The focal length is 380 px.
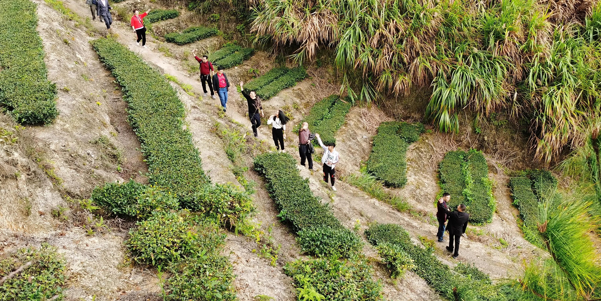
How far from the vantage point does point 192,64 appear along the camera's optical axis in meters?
14.7

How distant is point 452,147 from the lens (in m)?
14.0

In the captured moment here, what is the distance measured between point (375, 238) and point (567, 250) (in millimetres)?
6381

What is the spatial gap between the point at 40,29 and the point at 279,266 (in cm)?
1026

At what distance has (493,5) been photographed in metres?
13.8

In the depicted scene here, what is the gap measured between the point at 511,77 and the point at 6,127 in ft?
46.8

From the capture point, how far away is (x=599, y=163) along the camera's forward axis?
3.04 m

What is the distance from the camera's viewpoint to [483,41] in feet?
43.7

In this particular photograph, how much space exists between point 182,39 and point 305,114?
5.95 meters

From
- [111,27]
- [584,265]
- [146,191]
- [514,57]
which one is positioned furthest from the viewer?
[111,27]

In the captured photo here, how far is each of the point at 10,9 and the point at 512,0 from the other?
16.1 meters

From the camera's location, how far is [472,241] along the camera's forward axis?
34.8 ft

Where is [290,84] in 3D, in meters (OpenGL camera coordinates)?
(-0.39, 2.52, -14.57)

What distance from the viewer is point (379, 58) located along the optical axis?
13507mm

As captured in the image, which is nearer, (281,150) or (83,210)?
(83,210)

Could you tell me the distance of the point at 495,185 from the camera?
13180mm

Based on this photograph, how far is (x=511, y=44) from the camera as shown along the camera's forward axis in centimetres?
1286

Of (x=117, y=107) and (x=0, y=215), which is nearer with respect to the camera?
(x=0, y=215)

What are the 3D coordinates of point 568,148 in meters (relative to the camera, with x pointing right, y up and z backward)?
(9.31, 0.07, -13.06)

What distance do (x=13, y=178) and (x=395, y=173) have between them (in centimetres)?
986

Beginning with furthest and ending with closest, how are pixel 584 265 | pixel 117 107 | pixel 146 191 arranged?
pixel 117 107
pixel 146 191
pixel 584 265

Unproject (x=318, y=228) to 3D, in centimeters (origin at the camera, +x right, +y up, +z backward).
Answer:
(38, -159, -781)

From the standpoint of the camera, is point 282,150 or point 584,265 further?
point 282,150
